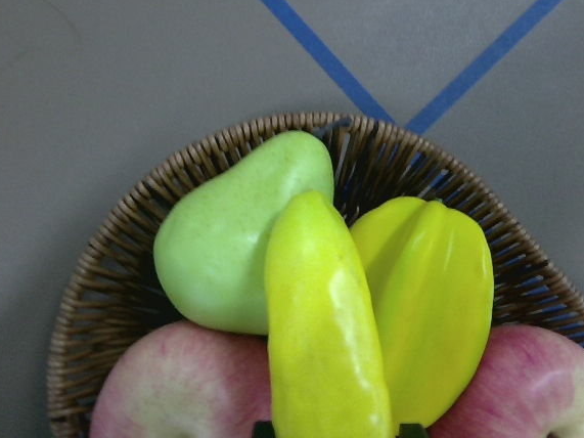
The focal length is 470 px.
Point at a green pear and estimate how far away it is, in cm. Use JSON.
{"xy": [199, 269], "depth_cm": 18.2}
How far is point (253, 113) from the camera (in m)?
0.26
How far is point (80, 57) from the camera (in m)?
0.25
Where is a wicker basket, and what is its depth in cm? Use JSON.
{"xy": [114, 299], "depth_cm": 22.4}
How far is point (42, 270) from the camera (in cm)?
24.6
